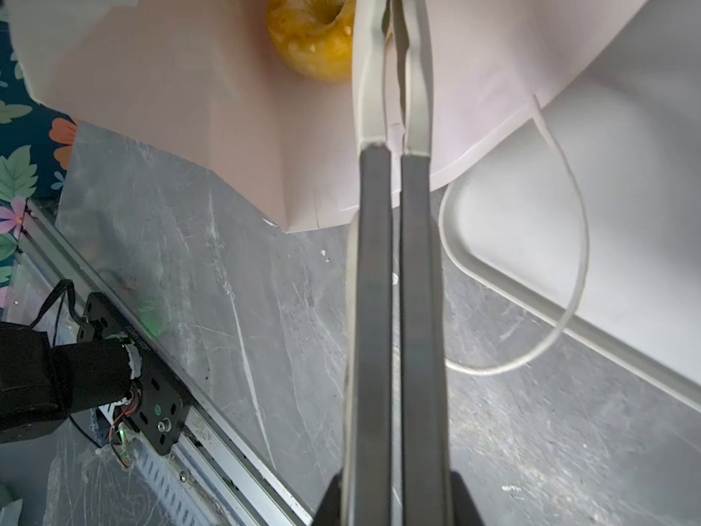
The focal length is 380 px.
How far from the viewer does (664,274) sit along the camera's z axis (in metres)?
0.182

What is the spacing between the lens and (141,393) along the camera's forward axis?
0.424 meters

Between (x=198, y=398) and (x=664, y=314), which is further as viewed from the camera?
(x=198, y=398)

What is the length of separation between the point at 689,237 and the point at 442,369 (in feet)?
0.611

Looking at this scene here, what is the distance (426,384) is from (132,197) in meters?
0.477

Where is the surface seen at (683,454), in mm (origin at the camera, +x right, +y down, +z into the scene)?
(172, 93, 178)

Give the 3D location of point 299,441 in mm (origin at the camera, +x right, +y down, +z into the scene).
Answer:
(-40, 139, 322)

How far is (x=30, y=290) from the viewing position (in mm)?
599

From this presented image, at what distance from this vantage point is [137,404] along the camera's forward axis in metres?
0.425

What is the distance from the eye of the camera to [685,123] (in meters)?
0.179

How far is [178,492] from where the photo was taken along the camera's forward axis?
400 mm

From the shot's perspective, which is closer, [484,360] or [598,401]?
[598,401]

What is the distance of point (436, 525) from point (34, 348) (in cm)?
40.6

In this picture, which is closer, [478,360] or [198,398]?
[478,360]

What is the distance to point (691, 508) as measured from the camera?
0.175m

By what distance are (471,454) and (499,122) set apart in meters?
0.191

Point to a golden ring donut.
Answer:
[313,20]

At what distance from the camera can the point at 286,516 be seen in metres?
0.327
